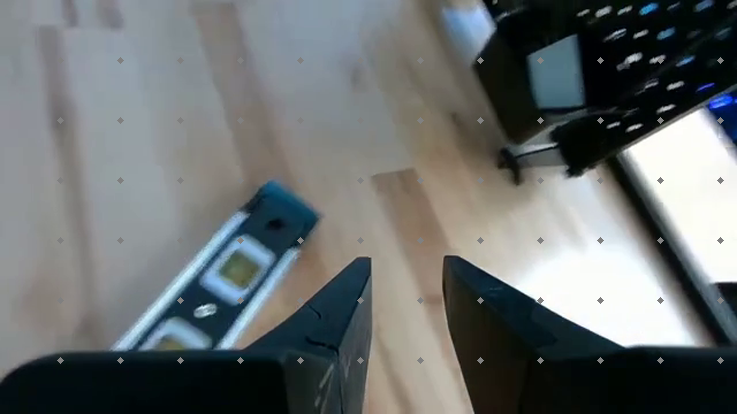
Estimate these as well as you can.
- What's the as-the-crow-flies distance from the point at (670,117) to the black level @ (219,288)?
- 32.9 centimeters
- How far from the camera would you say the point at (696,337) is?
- 37.6 centimeters
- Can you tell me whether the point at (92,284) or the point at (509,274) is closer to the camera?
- the point at (92,284)
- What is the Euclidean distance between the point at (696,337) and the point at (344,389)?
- 46.6 centimeters
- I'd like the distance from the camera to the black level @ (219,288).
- 18.4 centimeters
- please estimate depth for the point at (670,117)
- 27.5 centimeters
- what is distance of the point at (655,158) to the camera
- 56.2 centimeters
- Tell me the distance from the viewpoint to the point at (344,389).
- 6.4 centimeters
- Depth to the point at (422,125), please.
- 32.1 centimeters
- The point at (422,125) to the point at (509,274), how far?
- 14.3 centimeters
